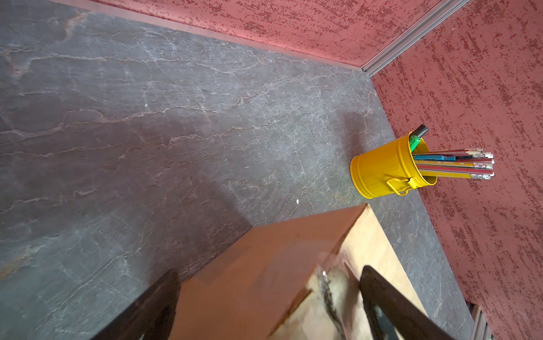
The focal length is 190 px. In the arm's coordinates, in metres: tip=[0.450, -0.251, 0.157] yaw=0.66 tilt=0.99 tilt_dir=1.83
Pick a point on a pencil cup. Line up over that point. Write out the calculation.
Pencil cup: pixel (385, 172)
Where the gripper would land: (200, 268)
Gap right in the image ≈ 0.290 m
Gap up in the image ≈ 0.139 m
Image right, in the arm's axes = (cos(yaw), sin(yaw)) = (cos(0.66), sin(0.66)) = (0.790, 0.613)
Image up, in the arm's axes = (-sin(yaw), cos(yaw)) = (-0.613, 0.790)
Move = gap right × image right + gap up × image up = 0.290 × (0.790, 0.613) + 0.139 × (-0.613, 0.790) = (0.144, 0.288) m
Goal = tip + move = (0.450, -0.251) + (0.144, 0.288) = (0.594, 0.037) m
Distance to move = √(0.144² + 0.288²) = 0.322 m
Lined up already (within 0.02 m)? 0.322 ≥ 0.02, so no
